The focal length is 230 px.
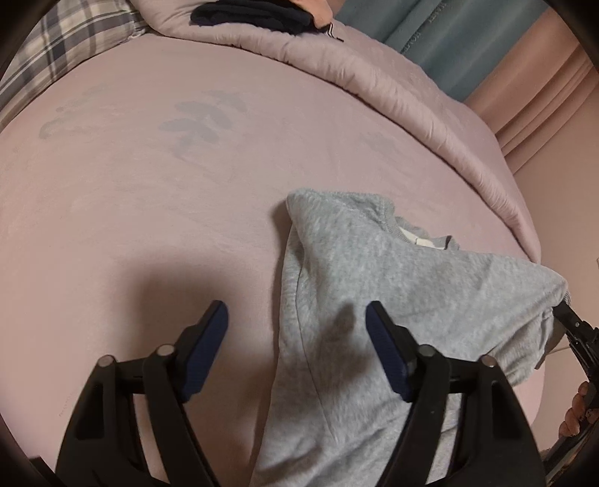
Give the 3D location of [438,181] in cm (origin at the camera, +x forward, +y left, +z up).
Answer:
(36.1, -25.9, 12.4)

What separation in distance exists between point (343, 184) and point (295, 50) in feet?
1.094

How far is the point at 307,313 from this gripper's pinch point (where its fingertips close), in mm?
16

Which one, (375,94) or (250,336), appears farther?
(375,94)

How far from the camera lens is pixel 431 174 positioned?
360 millimetres

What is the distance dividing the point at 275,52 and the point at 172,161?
0.349 metres

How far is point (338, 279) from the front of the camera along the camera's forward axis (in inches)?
5.77

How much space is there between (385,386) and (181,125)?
292 mm

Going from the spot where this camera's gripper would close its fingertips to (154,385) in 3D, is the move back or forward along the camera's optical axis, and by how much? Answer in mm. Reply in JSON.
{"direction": "back", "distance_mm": 79}

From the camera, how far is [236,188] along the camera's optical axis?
189 mm

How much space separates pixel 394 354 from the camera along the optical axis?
0.077 meters

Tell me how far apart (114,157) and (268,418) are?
0.252 metres

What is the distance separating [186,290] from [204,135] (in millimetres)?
157

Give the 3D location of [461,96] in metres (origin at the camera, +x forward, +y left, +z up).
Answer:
(0.702, -0.759, 0.712)

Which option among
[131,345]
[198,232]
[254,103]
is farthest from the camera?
[254,103]

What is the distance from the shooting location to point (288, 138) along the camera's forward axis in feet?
0.801

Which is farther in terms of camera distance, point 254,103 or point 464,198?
point 464,198

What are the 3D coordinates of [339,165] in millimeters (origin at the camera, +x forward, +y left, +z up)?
(257, -46, 96)

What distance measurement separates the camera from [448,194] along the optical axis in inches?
14.05

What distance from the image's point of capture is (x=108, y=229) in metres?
0.130

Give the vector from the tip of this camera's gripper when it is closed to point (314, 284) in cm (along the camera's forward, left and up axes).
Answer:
(2.2, -0.9, 1.0)

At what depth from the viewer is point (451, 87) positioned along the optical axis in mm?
675

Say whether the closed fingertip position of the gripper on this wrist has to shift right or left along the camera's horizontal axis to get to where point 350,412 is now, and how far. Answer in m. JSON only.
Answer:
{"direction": "right", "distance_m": 0.031}

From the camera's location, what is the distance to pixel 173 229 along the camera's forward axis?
6.04 inches

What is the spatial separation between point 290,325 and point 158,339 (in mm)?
88

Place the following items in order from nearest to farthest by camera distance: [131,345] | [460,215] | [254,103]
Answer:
[131,345] → [254,103] → [460,215]

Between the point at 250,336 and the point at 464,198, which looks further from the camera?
the point at 464,198
